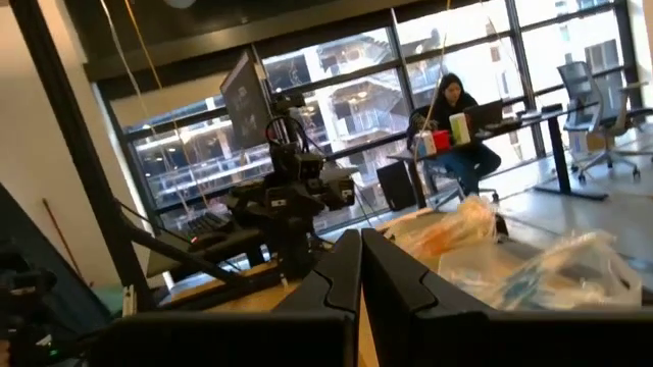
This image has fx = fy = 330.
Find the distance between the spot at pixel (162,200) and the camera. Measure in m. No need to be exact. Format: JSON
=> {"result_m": 3.54}
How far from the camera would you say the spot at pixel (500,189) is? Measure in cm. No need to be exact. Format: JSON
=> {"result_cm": 362}
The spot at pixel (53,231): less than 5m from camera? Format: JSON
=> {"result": true}
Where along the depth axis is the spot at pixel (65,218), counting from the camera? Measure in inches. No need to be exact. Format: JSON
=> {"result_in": 127}
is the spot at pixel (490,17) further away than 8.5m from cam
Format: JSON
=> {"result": false}
